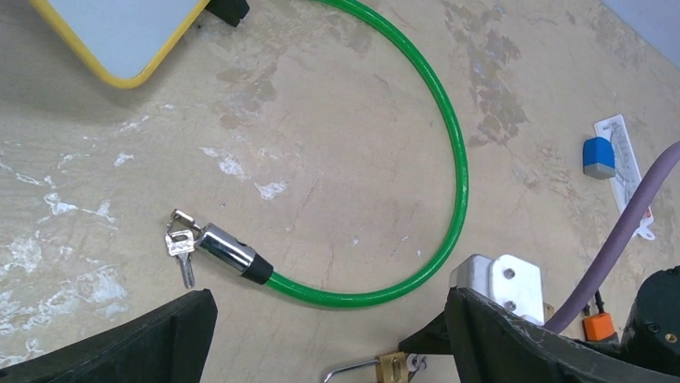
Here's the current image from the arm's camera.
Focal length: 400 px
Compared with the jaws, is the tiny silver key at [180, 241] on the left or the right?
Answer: Left
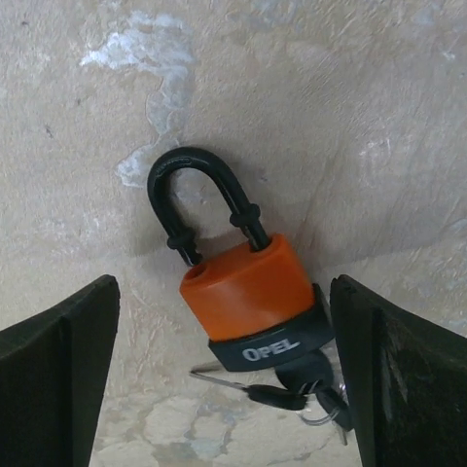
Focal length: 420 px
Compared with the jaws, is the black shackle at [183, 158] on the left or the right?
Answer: Left
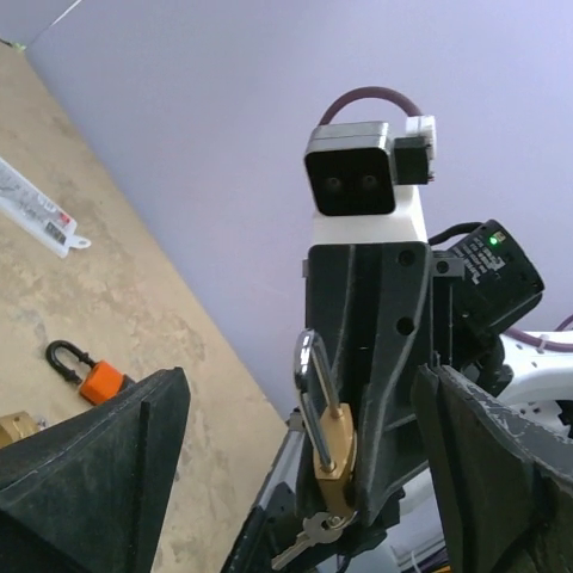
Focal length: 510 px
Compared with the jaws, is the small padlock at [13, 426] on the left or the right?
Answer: Left
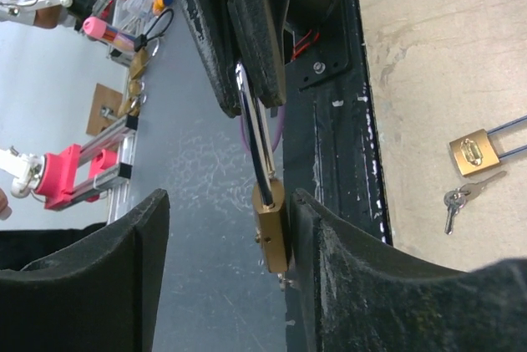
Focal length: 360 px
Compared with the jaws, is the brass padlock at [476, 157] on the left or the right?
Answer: Right
